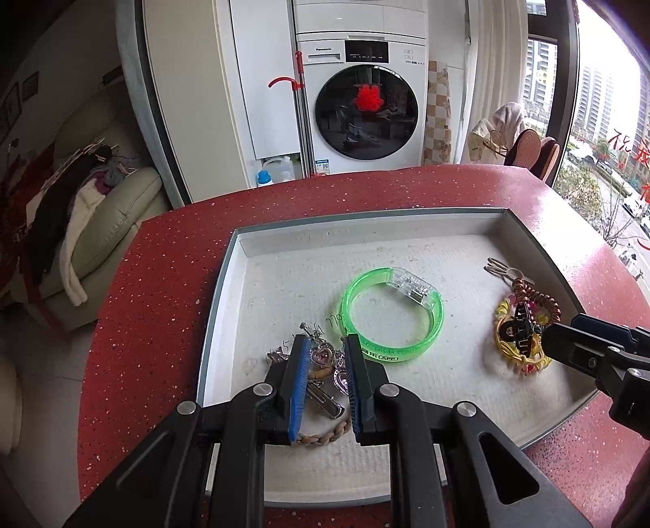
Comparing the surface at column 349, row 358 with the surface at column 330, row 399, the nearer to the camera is the surface at column 349, row 358.
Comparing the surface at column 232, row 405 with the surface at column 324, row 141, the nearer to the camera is the surface at column 232, row 405.
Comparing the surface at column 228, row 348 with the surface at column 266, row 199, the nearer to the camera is the surface at column 228, row 348.
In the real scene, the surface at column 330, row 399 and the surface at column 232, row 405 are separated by 82 mm, point to point.
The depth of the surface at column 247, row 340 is 176 mm.
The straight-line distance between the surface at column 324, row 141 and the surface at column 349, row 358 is 1164 mm.
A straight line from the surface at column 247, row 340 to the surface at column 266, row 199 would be 209 mm long.
